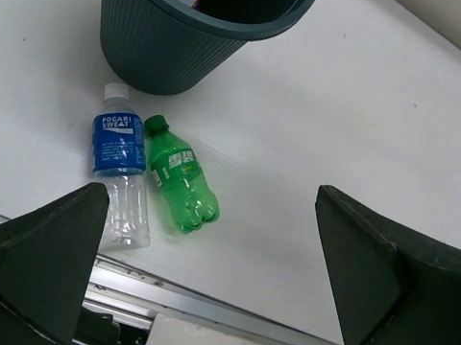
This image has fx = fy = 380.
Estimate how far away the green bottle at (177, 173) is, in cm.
50.5
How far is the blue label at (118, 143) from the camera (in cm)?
47.1
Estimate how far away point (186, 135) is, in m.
0.547
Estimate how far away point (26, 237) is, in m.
0.091
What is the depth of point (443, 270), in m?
0.064
